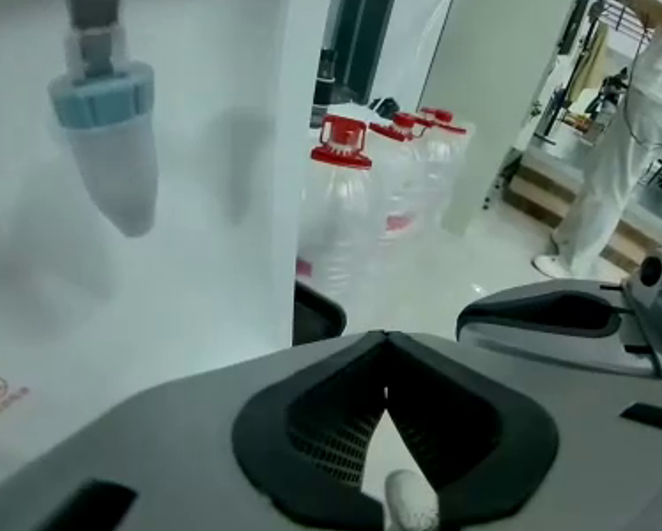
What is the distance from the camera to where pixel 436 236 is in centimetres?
110.6

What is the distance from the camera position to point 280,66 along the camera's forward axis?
0.094 meters

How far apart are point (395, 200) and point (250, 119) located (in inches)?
24.70

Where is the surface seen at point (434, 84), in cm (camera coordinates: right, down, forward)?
(38.9, -69.6, 81.8)

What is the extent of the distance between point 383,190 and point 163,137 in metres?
0.517

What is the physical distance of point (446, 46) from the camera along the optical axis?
704 mm

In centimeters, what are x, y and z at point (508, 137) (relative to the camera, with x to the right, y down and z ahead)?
(64.6, -44.8, 75.5)

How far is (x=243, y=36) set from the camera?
3.13 inches

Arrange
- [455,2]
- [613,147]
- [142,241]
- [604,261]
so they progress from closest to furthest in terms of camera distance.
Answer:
[142,241], [455,2], [613,147], [604,261]

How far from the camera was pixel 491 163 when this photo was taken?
2.802 ft

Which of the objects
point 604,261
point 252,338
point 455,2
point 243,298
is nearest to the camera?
point 243,298

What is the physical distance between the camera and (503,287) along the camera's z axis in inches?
37.49

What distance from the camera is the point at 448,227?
1131 mm

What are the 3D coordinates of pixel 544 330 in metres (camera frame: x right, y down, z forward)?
(0.107, 0.040, 0.114)

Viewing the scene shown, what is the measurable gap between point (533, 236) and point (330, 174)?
53.58 inches

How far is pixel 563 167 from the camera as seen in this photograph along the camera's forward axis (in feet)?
4.951

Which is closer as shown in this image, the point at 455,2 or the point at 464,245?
the point at 455,2

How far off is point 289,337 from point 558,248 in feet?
5.104

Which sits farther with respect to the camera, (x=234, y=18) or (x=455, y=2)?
(x=455, y=2)

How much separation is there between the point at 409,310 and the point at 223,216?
0.777 m

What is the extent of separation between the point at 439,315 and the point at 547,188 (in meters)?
1.460

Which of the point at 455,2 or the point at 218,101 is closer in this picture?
the point at 218,101

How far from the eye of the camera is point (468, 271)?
987 mm
